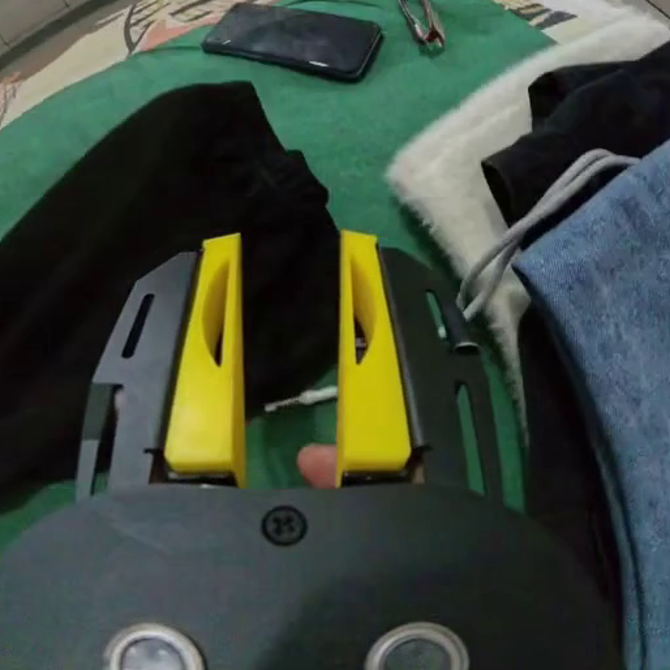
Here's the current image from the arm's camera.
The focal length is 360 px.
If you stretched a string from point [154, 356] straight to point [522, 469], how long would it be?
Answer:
8.6 inches
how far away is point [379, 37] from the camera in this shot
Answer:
11.4 inches
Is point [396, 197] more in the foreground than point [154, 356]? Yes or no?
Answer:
No
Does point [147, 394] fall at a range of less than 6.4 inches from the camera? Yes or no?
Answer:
Yes
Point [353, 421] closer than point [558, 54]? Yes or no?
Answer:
Yes
